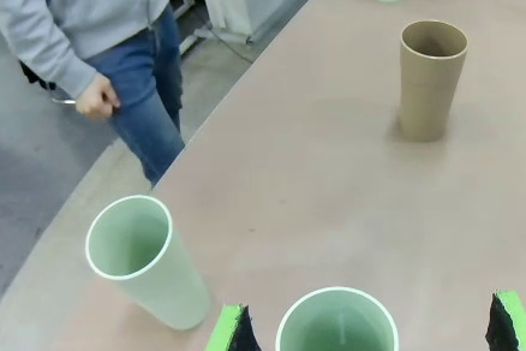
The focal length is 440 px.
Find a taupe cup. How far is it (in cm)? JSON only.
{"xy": [428, 88], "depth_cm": 52.9}
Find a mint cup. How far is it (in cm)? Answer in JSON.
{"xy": [135, 249], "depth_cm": 41.7}
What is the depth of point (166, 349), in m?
0.452
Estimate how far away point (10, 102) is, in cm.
228.4
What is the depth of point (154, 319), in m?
0.474
